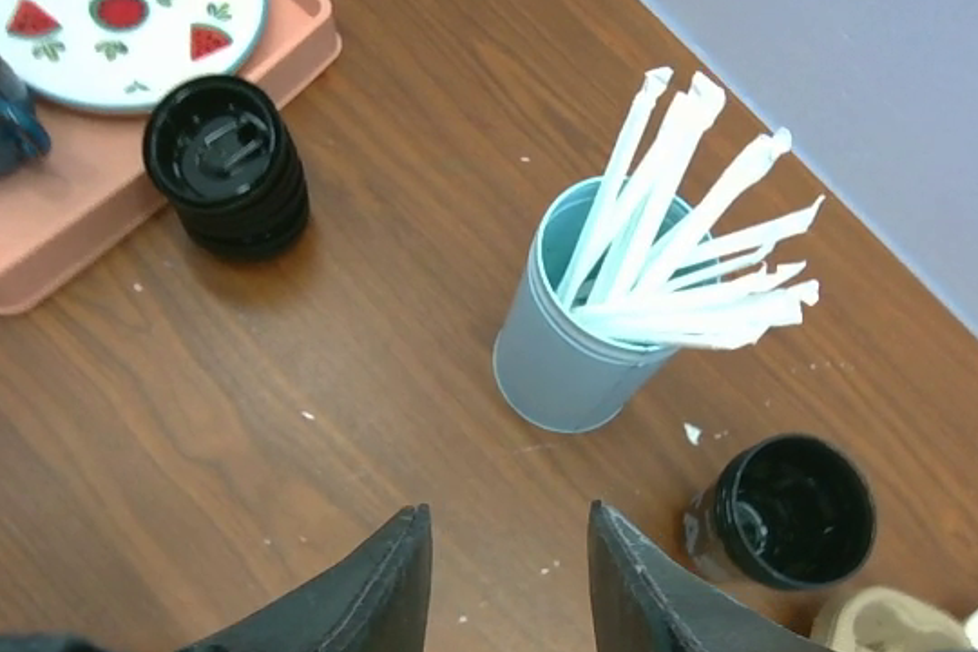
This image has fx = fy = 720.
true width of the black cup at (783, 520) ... 112mm
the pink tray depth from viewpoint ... 471mm
